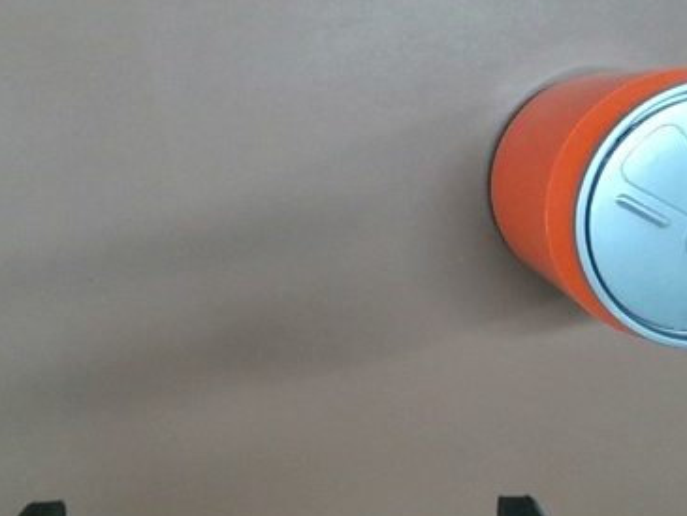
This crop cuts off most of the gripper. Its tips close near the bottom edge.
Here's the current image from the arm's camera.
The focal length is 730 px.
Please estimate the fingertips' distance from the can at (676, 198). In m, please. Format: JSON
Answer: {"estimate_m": 0.356}
